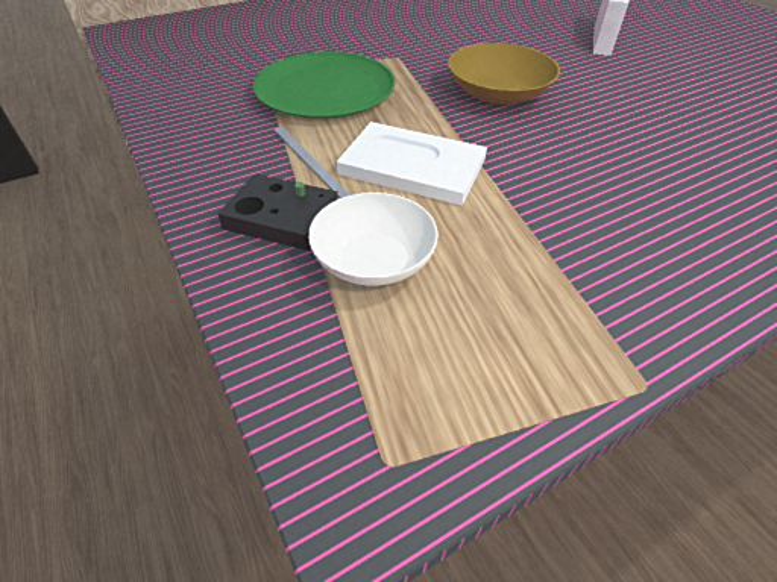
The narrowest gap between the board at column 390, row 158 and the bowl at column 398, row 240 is 2 inches.
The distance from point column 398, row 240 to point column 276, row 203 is 5 inches.
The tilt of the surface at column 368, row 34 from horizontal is 0 degrees.
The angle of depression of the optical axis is 48 degrees.
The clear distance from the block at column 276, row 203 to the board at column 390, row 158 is 2 inches.
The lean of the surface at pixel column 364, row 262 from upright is 90 degrees.
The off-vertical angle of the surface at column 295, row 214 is 90 degrees.
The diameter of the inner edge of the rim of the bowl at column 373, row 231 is 5 inches.
